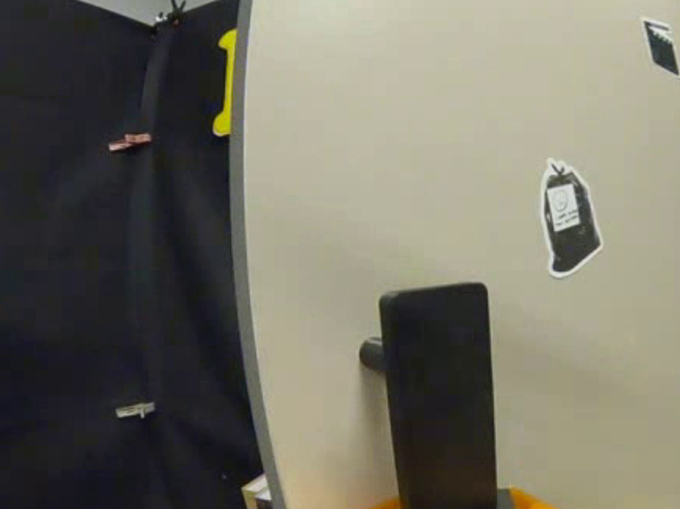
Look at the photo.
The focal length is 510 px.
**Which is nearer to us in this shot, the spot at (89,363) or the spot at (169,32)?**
the spot at (89,363)

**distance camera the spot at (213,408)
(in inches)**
42.4 inches

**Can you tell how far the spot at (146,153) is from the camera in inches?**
45.2 inches

